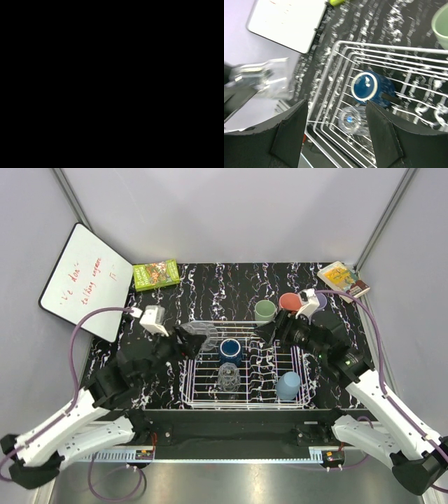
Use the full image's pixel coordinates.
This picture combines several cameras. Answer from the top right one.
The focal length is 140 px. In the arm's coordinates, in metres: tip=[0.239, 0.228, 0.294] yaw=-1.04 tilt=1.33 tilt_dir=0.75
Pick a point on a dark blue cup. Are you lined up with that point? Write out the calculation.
Dark blue cup: at (365, 85)
Spot straight below the gripper: (409, 123)
Error right in the image ~ -0.052 m
Error up in the image ~ 0.083 m
Image right, in the arm's axes = (cos(yaw), sin(yaw)) = (cos(-1.04), sin(-1.04)) = (0.506, -0.862)
Image up, in the arm's axes = (-sin(yaw), cos(yaw)) = (0.862, 0.506)
Move = error right * image right + error up * image up = -0.052 * (0.506, -0.862) + 0.083 * (0.862, 0.506) = (0.045, 0.087) m
Target = tip + move = (0.239, 0.228) + (0.045, 0.087) = (0.284, 0.315) m
Length of the move = sqrt(0.045**2 + 0.087**2) = 0.098 m
Lined up (within 0.02 m)? 0.098 >= 0.02, so no
